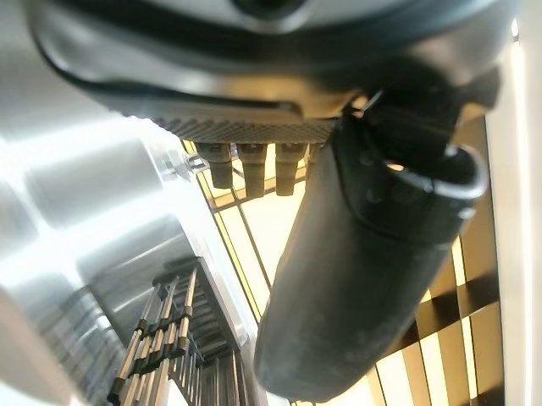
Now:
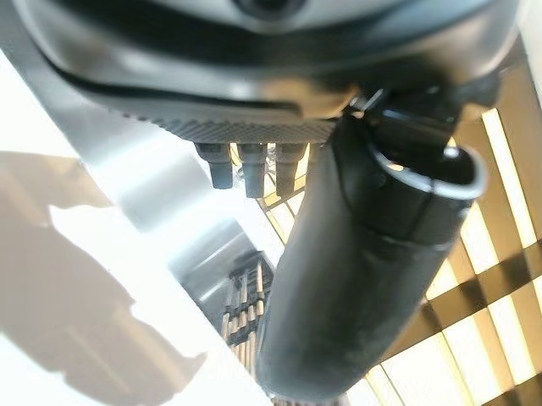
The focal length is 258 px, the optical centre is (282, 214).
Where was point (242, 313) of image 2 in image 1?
[159, 332]
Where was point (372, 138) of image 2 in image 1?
on the gripper
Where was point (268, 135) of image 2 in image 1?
on the gripper
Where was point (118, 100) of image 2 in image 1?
on the gripper
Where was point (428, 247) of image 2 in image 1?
on the gripper
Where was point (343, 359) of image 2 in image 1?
on the gripper
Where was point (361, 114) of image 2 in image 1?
on the gripper
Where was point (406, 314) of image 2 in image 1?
on the gripper
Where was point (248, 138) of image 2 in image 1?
on the gripper
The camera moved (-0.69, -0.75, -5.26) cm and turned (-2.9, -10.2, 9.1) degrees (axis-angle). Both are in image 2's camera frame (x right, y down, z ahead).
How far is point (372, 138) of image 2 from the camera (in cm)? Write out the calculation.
In image 1: it moves with the camera, so can't triangulate
Estimated depth ≈ 5.2 cm
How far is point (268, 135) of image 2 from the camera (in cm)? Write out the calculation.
In image 1: it moves with the camera, so can't triangulate
Estimated depth ≈ 7.9 cm
